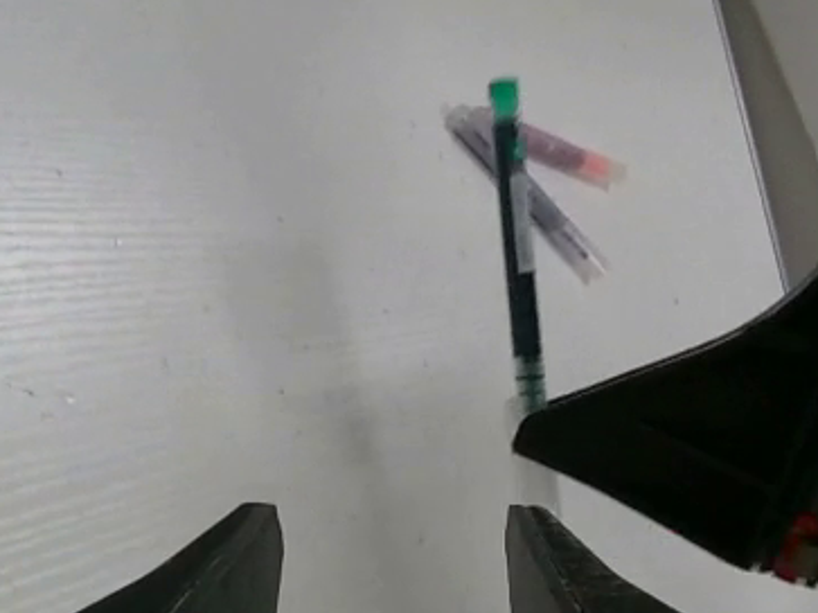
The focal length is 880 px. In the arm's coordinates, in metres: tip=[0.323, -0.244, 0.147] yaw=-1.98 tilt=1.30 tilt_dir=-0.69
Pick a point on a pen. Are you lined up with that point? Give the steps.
Pen: pixel (521, 312)
Going straight down, the gripper lands at: (60, 586)
Error right in the image: about 0.109 m
Error up in the image: about 0.091 m
Image right, in the arm's axes = (cos(yaw), sin(yaw)) = (cos(-1.98), sin(-1.98)) = (-0.398, -0.917)
Image up, in the arm's axes = (-sin(yaw), cos(yaw)) = (0.917, -0.398)
Move = error right * image right + error up * image up = 0.109 * (-0.398, -0.917) + 0.091 * (0.917, -0.398) = (0.040, -0.136) m
Goal = tip + move = (0.323, -0.244) + (0.040, -0.136) = (0.363, -0.380) m
Length of the move = sqrt(0.040^2 + (-0.136)^2) = 0.142 m
Lined up (within 0.02 m)? 0.142 >= 0.02, so no
